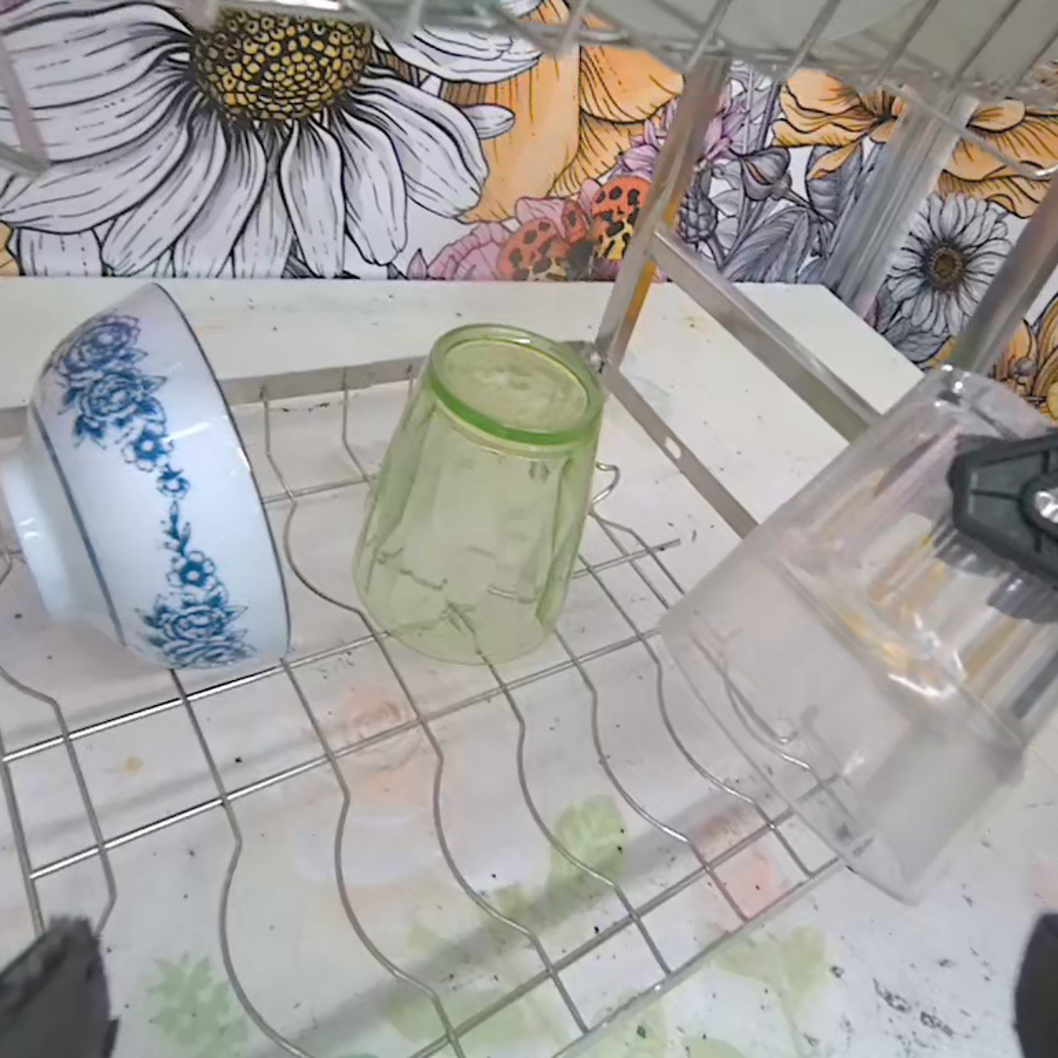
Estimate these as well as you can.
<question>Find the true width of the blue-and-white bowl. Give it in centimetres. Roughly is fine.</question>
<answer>7</answer>
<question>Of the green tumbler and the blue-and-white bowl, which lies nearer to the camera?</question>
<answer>blue-and-white bowl</answer>
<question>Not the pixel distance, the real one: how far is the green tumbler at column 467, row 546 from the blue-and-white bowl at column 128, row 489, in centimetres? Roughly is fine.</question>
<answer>11</answer>
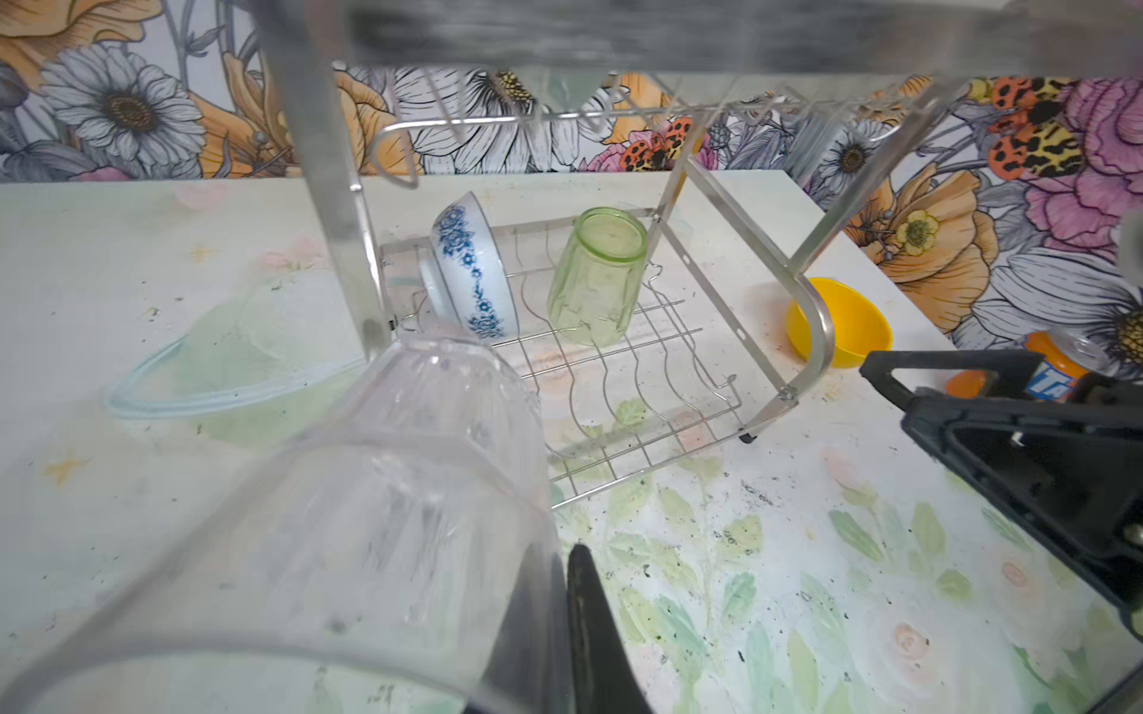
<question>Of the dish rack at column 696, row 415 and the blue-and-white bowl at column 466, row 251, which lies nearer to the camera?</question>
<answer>blue-and-white bowl</answer>
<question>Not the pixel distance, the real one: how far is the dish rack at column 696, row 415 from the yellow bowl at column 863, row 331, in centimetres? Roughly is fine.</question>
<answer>24</answer>
